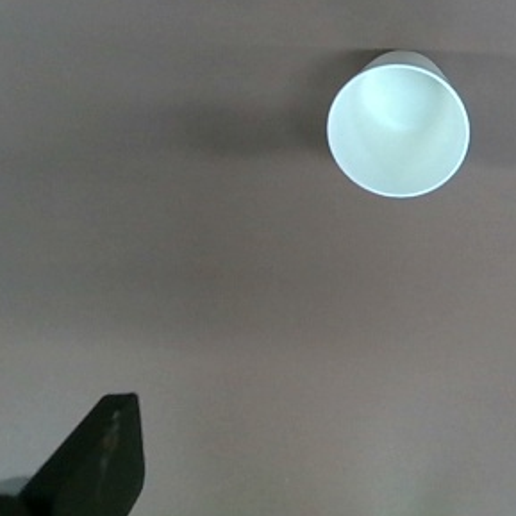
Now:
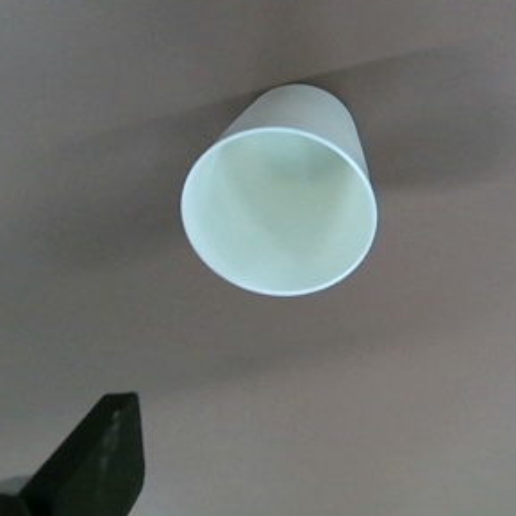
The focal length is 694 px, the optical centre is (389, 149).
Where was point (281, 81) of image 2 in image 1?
[403, 47]
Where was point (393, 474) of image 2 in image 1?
[374, 390]
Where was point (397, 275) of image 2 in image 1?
[435, 223]
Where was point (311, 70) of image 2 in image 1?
[427, 46]
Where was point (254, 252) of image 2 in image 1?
[359, 159]
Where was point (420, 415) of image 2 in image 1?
[413, 345]
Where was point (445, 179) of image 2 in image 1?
[497, 157]
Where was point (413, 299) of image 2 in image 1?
[441, 245]
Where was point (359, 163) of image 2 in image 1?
[464, 112]
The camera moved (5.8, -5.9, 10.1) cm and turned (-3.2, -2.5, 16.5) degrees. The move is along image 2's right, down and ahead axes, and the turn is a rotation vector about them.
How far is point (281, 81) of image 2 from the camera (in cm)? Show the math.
In image 1: (403, 47)
Lens distortion: small
Corrected for the turn = (403, 47) rotated by (3.2, 2.5, -16.5) degrees = (398, 3)
Parallax in x = 398 - 281 = 117 px
Pixels from centre = 398 - 389 = 9 px
Depth = (focal length · move right - pixels from centre · move ahead) / parallax = (694 · 5.8 - 9 · 10.1) / 117 = (4025.2 - 90.9) / 117 = 3934.3 / 117 = 33.6 cm
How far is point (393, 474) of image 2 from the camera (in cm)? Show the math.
In image 1: (374, 390)
Lens distortion: small
Corrected for the turn = (374, 390) rotated by (3.2, 2.5, -16.5) degrees = (466, 338)
Parallax in y = 338 - 474 = -136 px
Pixels from centre = 338 - 149 = 189 px
Depth = (focal length · move down - pixels from centre · move ahead) / parallax = (694 · (-5.9) - 189 · 10.1) / (-136) = (-4094.6 - 1908.9) / (-136) = -6003.5 / (-136) = 44.1 cm
